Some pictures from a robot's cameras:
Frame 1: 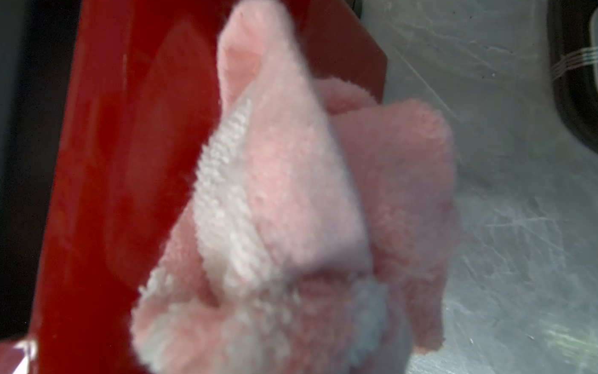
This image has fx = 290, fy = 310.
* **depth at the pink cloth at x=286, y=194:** 5.0 cm.
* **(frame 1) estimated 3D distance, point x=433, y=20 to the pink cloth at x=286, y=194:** 20.6 cm.
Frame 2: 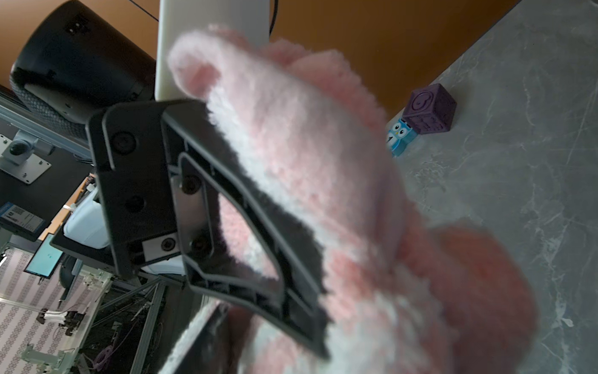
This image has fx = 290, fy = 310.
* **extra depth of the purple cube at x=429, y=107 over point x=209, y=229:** 34.9 cm.
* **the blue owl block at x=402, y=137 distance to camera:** 53.3 cm.
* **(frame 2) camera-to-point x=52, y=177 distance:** 60.3 cm.
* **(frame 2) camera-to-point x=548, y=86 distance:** 38.5 cm.
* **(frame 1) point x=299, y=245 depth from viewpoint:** 5.1 cm.
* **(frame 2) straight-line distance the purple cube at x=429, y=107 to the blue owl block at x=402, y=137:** 8.2 cm.
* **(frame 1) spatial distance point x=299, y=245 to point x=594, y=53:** 18.4 cm.
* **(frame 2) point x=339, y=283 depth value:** 5.4 cm.
